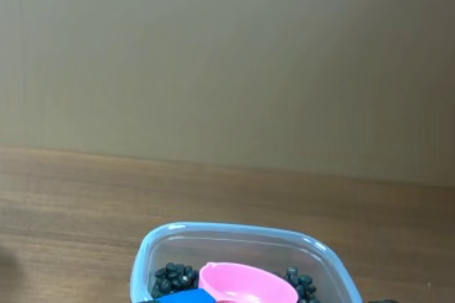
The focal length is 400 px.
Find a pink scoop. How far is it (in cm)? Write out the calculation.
Position in the image: (250, 291)
Edges: (200, 288), (296, 300)
Size in pixels = √((296 − 200)² + (300 − 288)²) = 97 px
Physical size ≈ 7.4 cm
Depth = focal length × physical size ÷ size in pixels = 400 × 7.4 ÷ 97 = 30.5 cm
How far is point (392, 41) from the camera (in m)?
0.56
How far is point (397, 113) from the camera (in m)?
0.61
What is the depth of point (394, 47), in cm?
56.6
